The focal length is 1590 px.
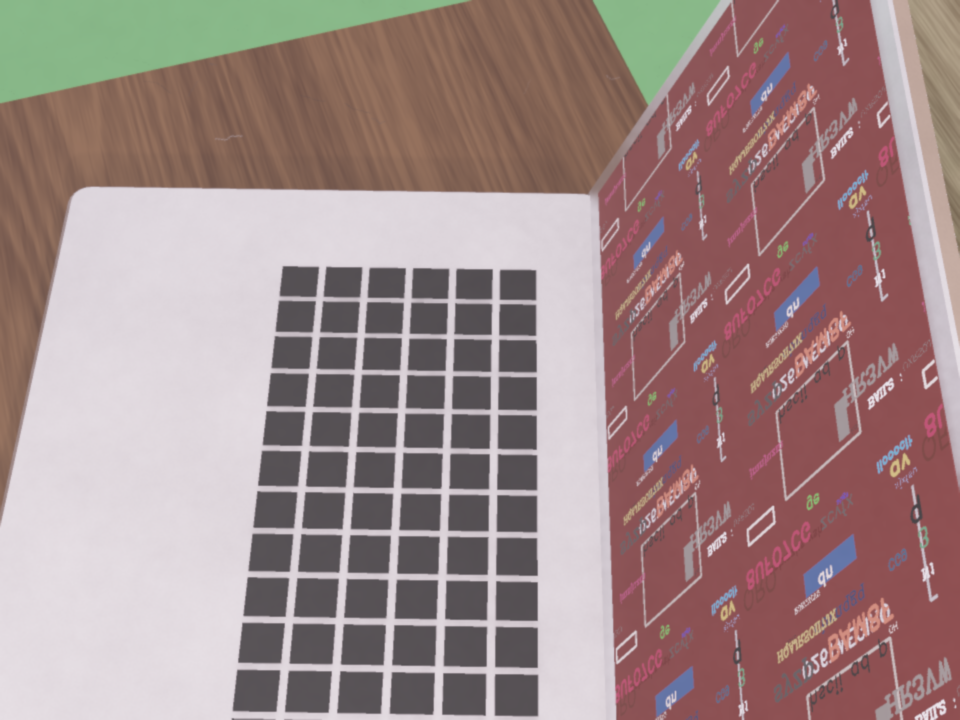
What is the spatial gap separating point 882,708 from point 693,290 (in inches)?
8.29

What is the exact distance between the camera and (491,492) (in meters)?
0.63

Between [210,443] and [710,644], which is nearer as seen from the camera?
[710,644]

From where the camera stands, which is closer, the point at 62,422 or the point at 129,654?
the point at 129,654

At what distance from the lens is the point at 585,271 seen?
0.70m

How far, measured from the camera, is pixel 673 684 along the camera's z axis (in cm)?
53.1

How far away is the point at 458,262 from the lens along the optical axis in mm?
699

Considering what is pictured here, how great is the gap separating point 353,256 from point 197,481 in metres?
0.13

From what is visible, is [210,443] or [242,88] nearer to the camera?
[210,443]

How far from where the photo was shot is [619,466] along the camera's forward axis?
617 millimetres

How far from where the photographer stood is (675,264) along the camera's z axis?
2.002 feet

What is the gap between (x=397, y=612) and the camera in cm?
60.0

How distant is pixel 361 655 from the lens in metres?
0.59

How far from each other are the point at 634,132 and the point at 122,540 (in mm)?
274

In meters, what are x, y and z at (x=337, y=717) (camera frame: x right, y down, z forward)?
(-0.052, 0.130, 0.577)

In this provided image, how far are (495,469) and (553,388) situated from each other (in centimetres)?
4.6

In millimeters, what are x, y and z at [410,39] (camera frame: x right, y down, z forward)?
(-35, -161, 797)
